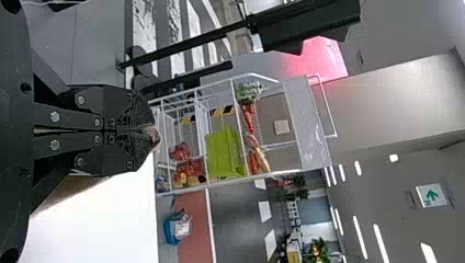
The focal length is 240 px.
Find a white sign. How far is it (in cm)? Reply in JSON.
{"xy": [430, 192], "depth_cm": 251.2}
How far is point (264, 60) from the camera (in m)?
2.543
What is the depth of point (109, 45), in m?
1.903
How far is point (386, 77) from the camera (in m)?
2.070
